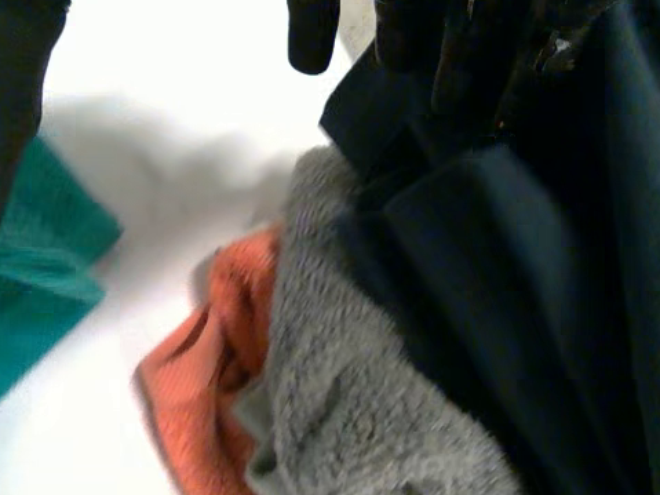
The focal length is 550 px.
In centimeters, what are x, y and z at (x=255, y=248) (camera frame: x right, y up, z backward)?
(-3.0, -0.1, -21.5)

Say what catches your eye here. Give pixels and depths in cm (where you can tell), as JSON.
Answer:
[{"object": "orange cloth", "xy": [207, 408], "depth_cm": 18.8}, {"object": "grey fleece cloth", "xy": [379, 450]}, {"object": "dark navy garment", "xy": [572, 284]}]

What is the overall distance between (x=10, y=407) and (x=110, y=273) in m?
0.062

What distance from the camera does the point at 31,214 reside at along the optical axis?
176mm

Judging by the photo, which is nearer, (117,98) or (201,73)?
(117,98)

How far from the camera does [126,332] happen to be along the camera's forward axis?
0.195 m

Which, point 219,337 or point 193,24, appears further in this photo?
point 193,24

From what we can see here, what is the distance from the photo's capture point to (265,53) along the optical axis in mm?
384

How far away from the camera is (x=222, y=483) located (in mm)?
190

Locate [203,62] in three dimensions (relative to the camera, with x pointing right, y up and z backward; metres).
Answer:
(-0.072, 0.104, -0.305)

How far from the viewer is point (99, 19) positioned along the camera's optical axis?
0.240 metres

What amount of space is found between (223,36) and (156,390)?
240mm

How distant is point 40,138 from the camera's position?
18.7 cm

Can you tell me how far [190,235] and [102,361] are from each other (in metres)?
0.079

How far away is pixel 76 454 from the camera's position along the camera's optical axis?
0.162m

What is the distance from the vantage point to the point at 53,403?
0.161 metres

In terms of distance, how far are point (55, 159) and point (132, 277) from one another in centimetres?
5.2

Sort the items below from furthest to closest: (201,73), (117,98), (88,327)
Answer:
(201,73), (117,98), (88,327)
